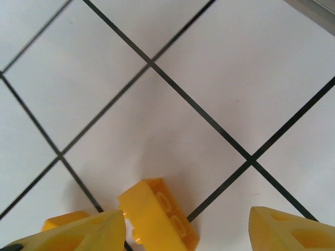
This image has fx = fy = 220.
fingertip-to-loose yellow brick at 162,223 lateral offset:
Left by 1.2 centimeters
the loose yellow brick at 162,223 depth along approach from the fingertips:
1.9 centimeters
